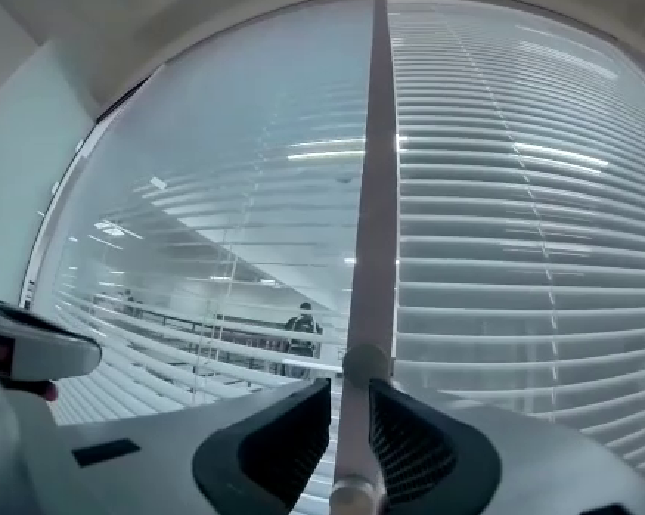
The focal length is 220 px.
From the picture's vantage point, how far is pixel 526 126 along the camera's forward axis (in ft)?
0.617

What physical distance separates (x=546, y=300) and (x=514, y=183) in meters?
0.118

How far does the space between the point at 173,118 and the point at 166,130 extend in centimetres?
4.1

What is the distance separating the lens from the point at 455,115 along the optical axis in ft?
0.699

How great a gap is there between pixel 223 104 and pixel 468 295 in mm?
519

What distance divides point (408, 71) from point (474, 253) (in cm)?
29.7

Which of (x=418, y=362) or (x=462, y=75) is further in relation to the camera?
(x=462, y=75)

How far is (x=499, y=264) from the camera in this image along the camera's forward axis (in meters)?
0.151

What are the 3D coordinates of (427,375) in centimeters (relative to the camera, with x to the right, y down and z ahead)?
(7.6, 8.7, 14.1)

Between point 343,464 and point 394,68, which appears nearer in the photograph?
point 343,464

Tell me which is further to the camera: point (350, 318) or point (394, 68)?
point (394, 68)

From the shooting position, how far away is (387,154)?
0.206 m

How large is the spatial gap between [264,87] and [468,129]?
36.2 centimetres

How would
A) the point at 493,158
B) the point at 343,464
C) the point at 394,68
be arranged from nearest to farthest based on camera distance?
the point at 343,464, the point at 493,158, the point at 394,68

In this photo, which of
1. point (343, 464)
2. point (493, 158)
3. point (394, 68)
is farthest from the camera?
point (394, 68)

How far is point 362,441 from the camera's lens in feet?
0.407

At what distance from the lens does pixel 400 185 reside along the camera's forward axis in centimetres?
19.5

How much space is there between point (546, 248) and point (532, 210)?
0.040 metres

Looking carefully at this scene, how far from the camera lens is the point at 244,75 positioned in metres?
0.419

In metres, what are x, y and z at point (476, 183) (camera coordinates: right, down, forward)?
(0.146, -0.073, 0.181)

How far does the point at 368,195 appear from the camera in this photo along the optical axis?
194mm

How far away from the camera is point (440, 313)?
0.493 feet

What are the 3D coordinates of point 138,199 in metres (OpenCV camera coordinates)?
(-0.349, -0.110, 0.356)
